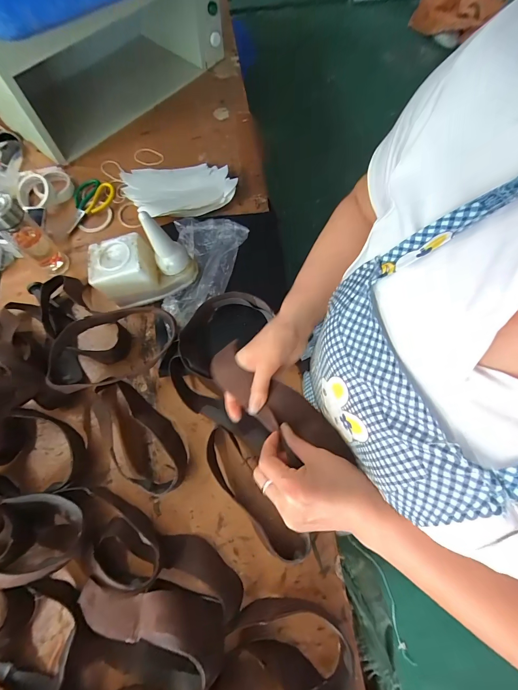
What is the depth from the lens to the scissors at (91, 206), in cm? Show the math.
Edge pixels: (92, 179), (92, 233)
Physical span parallel to the image plane ≈ 14.5 cm
Apparent span = 233 - 179 = 54 px
Focal length ≈ 310 px
Distance from the camera = focal length × physical span / apparent span = 310 × 14.5 / 54 = 83.2 cm
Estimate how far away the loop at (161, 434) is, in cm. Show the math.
Edge pixels: (113, 382), (169, 492)
Physical span parallel to the image plane ≈ 24.3 cm
Apparent span = √((169 - 113)² + (492 - 382)²) = 123 px
Distance from the camera = focal length × physical span / apparent span = 310 × 24.3 / 123 = 61.2 cm
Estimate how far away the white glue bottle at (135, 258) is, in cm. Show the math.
Edge pixels: (105, 297), (180, 243)
Physical span parallel to the image plane ≈ 19.8 cm
Apparent span = √((180 - 105)² + (297 - 243)²) = 92 px
Distance from the camera = focal length × physical span / apparent span = 310 × 19.8 / 92 = 66.7 cm
